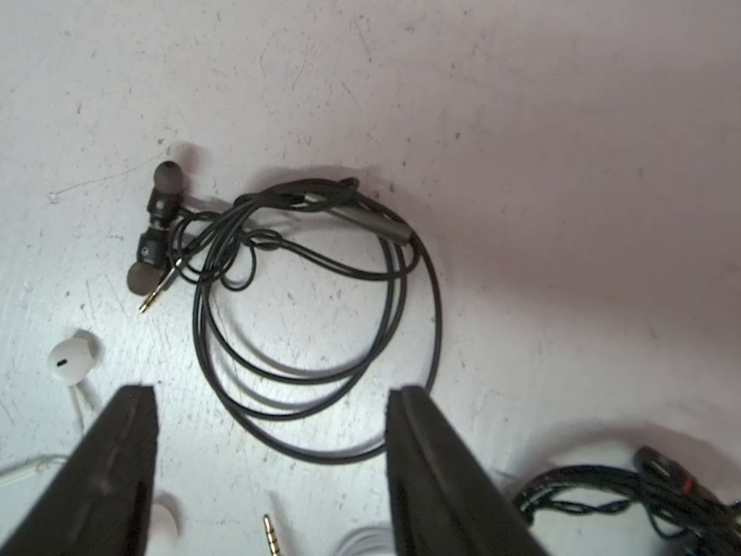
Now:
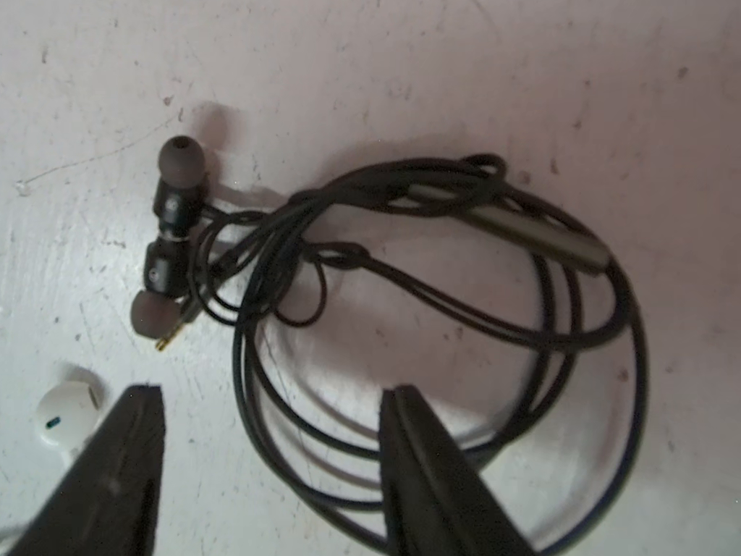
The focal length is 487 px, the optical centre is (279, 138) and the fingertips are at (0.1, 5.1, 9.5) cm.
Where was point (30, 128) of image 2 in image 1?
[63, 156]
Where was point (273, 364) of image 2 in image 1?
[220, 319]
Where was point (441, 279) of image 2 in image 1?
[328, 257]
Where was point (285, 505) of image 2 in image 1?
[223, 426]
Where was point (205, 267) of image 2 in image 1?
[179, 249]
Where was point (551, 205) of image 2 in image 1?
[389, 210]
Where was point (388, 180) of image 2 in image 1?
[291, 190]
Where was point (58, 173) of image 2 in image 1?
[80, 187]
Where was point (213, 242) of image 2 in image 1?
[183, 233]
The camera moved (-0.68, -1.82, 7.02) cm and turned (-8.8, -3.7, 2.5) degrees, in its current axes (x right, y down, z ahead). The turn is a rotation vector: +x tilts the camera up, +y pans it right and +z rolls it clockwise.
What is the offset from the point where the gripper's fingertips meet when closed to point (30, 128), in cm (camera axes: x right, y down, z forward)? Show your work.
Match in image 1: (63, 156)
Lens distortion: small
Corrected for the turn = (63, 156) rotated by (8.8, 3.7, -2.5) degrees = (98, 90)
Disparity in x = 98 - 30 = 68 px
Pixels from centre = 98 - 279 = -181 px
Depth = (focal length * move right - pixels from centre * move ahead) / disparity = (487 * (-0.68) - (-181) * 7.02) / 68 = (-331.16 - (-1270.62)) / 68 = 939.46 / 68 = 13.8 cm
Right of the camera = (x - centre x) * depth / focal length = (30 - 279) * 13.8 / 487 = -7.1 cm
Down from the camera = (y - centre y) * depth / focal length = (128 - 138) * 13.8 / 487 = -0.3 cm
From the fingertips = (right, down, depth) - fingertips = (-7.1, -0.3, 13.8) - (0.1, 5.1, 9.5) = (-7.2, -5.4, 4.3) cm
Would the fingertips close on that exact spot? no
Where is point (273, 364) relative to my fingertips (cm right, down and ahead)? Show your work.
Match in image 1: (220, 319)
Lens distortion: small
Corrected for the turn = (220, 319) rotated by (8.8, 3.7, -2.5) degrees = (260, 239)
Disparity in y = 239 - 364 = -125 px
Pixels from centre = 239 - 138 = 101 px
Depth = (focal length * move down - pixels from centre * move ahead) / disparity = (487 * (-1.82) - 101 * 7.02) / (-125) = (-886.34 - 709.02) / (-125) = -1595.36 / (-125) = 12.8 cm
Right of the camera ≈ -0.1 cm
Down from the camera ≈ 5.5 cm
From the fingertips = (right, down, depth) - fingertips = (-0.1, 5.5, 12.8) - (0.1, 5.1, 9.5) = (-0.2, 0.4, 3.3) cm
Would the fingertips close on that exact spot? no
